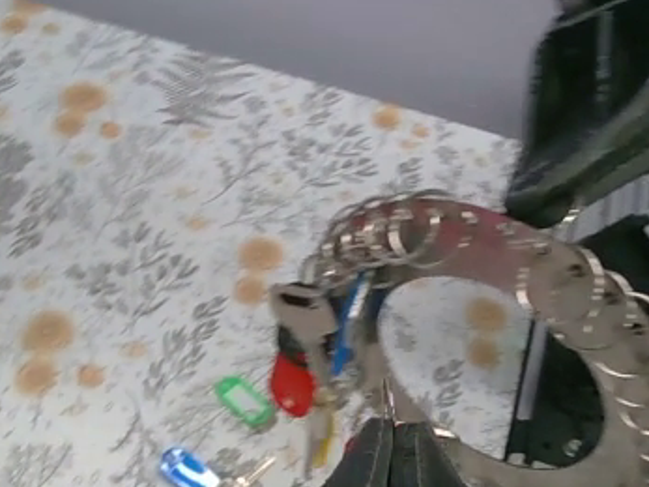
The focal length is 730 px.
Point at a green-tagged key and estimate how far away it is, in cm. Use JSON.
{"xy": [242, 399], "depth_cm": 55.2}
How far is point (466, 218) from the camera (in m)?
0.199
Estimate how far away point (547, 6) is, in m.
0.705
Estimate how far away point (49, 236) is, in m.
0.614
